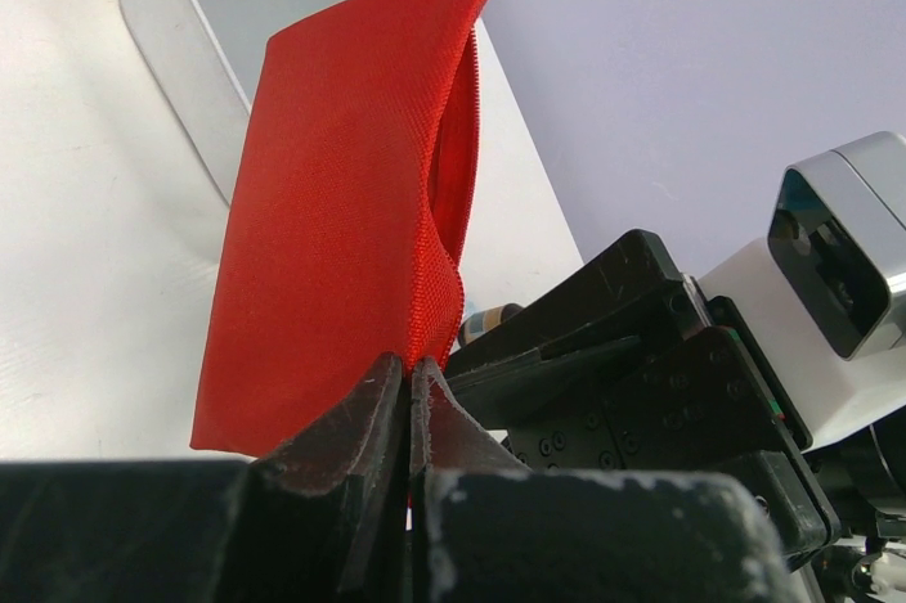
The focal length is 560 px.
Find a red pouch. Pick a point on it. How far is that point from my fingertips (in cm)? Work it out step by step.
Where the fingertips would meet: at (411, 362), depth: about 14.9 cm
Red pouch: at (340, 288), depth: about 15.4 cm
Ahead = object depth - fingertip depth = 15.4 - 14.9 = 0.5 cm
Right of the fingertips: about -2.0 cm
Down from the fingertips: about -2.0 cm
Straight-line distance = sqrt(ahead^2 + right^2 + down^2) = sqrt(0.5^2 + (-2.0)^2 + (-2.0)^2) = 2.9 cm
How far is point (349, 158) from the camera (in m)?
0.157
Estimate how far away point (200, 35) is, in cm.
36.4
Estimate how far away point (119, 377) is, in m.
0.356
